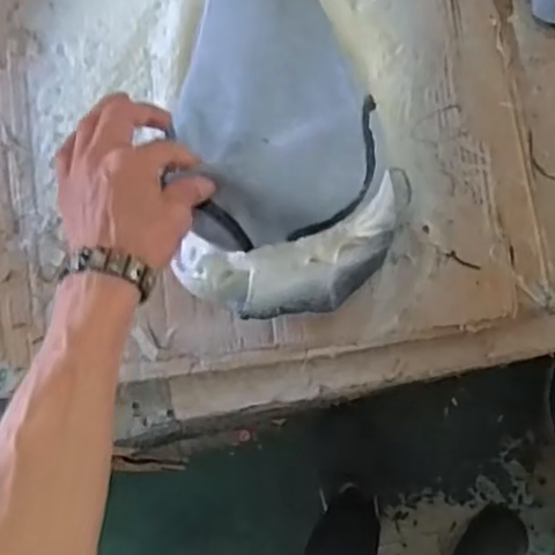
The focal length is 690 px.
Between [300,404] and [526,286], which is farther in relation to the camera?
[300,404]

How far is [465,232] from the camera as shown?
0.668 m

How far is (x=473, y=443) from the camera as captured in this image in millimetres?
1353

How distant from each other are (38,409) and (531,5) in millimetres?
627

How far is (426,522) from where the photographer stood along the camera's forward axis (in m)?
1.340

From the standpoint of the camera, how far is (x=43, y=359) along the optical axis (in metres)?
0.447

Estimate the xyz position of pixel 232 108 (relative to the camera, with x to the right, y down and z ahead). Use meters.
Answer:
(-0.032, -0.140, 0.605)

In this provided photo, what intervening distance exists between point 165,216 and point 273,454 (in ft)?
3.141

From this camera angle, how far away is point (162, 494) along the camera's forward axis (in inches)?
57.52

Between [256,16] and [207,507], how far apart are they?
1062mm

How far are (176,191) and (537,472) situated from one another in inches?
43.20

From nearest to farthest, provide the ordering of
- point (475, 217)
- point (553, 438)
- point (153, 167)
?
point (153, 167) → point (475, 217) → point (553, 438)

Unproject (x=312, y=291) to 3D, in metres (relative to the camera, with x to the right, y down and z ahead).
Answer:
(0.036, 0.015, 0.632)

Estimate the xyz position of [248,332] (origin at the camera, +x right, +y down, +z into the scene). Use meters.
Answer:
(-0.025, 0.058, 0.708)

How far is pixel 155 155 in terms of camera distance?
520mm

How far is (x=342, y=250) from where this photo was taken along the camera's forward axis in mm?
634

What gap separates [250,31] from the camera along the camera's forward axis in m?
0.648

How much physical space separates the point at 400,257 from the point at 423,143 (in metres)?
0.119

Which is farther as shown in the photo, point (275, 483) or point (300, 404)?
point (275, 483)

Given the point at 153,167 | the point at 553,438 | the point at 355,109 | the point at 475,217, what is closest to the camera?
the point at 153,167

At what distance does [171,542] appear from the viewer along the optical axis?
1462 mm

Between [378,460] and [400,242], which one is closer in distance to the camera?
[400,242]

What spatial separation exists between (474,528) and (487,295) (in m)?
0.779
